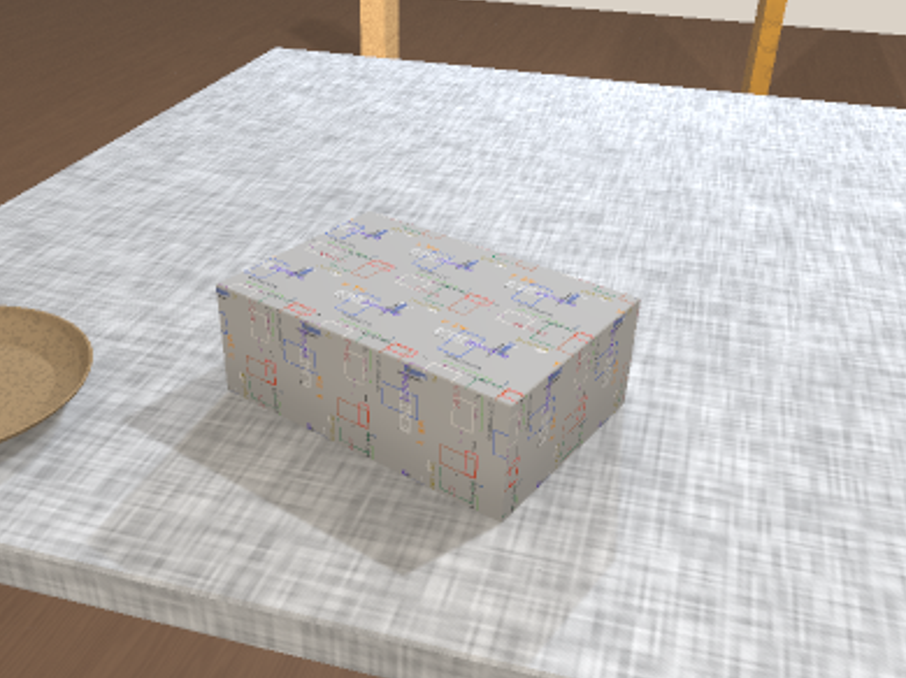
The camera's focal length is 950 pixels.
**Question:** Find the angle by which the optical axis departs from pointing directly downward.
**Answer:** Approximately 60°

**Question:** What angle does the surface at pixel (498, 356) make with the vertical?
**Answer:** Approximately 90°

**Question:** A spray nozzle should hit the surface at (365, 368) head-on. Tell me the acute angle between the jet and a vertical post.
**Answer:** Approximately 90°

